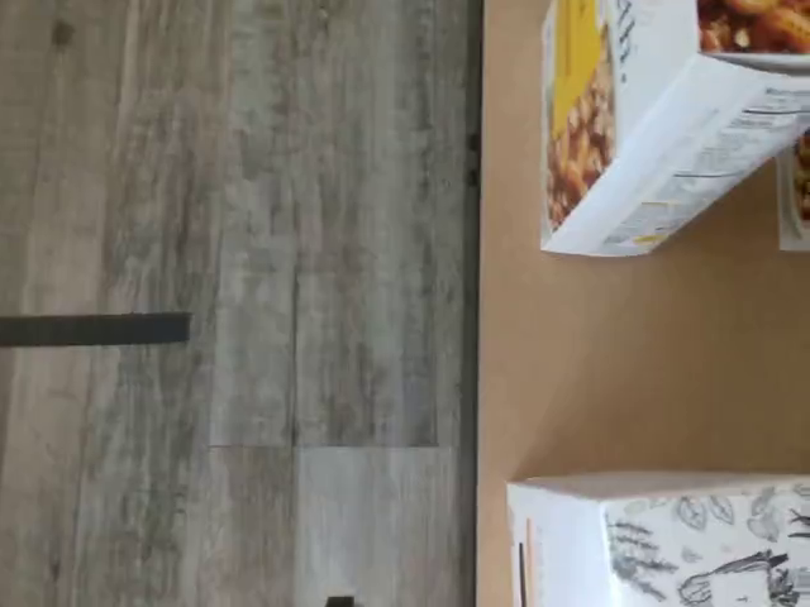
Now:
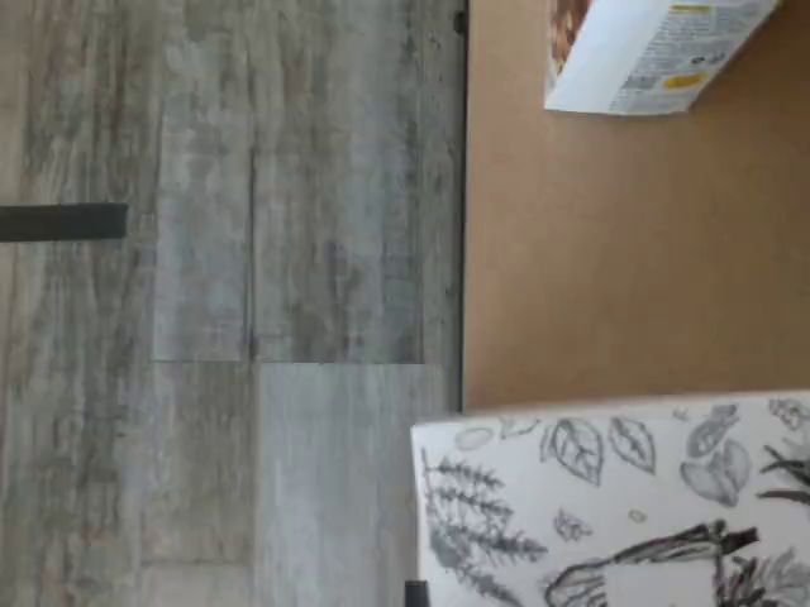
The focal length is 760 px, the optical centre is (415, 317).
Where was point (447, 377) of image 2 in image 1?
[457, 459]
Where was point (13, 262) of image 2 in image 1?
[90, 363]
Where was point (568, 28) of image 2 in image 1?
[564, 204]
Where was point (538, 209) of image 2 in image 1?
[537, 328]
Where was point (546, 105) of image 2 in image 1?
[542, 248]
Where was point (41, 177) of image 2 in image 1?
[116, 290]
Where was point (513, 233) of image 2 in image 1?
[517, 347]
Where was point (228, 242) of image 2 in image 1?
[274, 344]
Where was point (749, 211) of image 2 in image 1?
[700, 333]
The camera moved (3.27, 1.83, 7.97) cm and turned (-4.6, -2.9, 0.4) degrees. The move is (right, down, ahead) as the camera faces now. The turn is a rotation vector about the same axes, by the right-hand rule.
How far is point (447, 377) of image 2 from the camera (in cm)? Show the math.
In image 1: (457, 459)
Lens distortion: small
Corrected for the turn = (457, 459) rotated by (4.6, 2.9, -0.4) degrees = (496, 397)
Parallax in x = 496 - 447 = 49 px
Pixels from centre = 496 - 415 = 81 px
Depth = (focal length · move right - pixels from centre · move ahead) / parallax = (760 · 3.27 - 81 · 7.97) / 49 = (2485.2 - 645.57) / 49 = 1839.63 / 49 = 37.5 cm
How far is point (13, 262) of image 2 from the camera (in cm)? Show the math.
In image 1: (90, 363)
Lens distortion: small
Corrected for the turn = (90, 363) rotated by (4.6, 2.9, -0.4) degrees = (135, 304)
Parallax in x = 135 - 13 = 122 px
Pixels from centre = 135 - 415 = -280 px
Depth = (focal length · move right - pixels from centre · move ahead) / parallax = (760 · 3.27 - (-280) · 7.97) / 122 = (2485.2 - (-2231.6)) / 122 = 4716.8 / 122 = 38.7 cm
